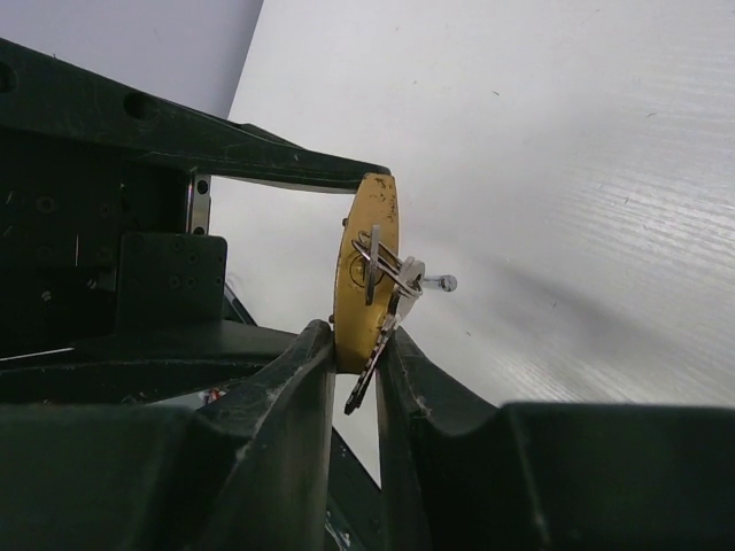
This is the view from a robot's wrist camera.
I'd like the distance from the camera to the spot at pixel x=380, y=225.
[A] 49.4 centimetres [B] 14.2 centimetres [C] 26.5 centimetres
[B] 14.2 centimetres
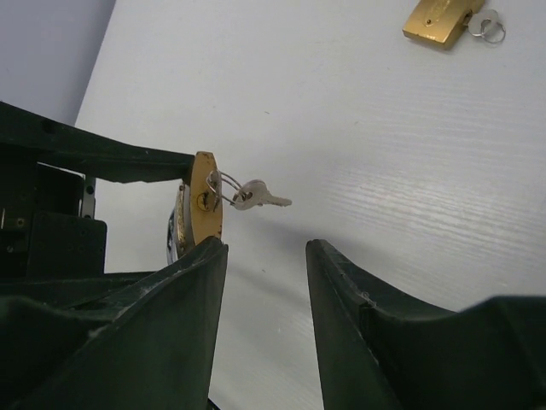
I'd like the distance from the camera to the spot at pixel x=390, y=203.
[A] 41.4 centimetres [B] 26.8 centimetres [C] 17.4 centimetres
[B] 26.8 centimetres
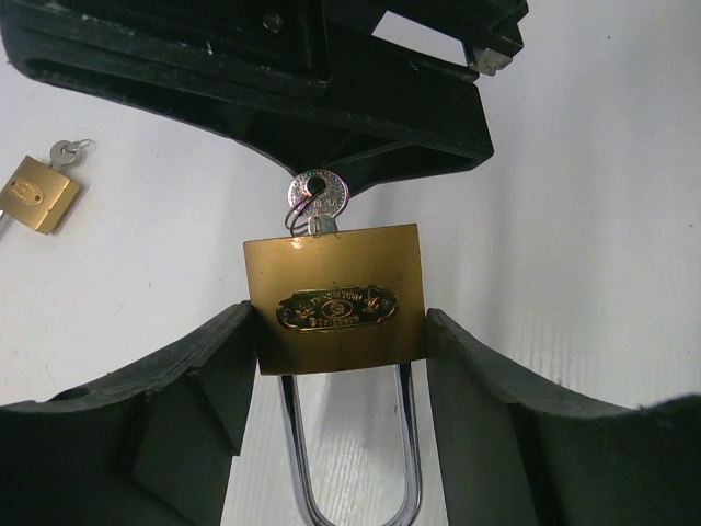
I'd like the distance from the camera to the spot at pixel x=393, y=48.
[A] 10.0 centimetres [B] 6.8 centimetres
[A] 10.0 centimetres
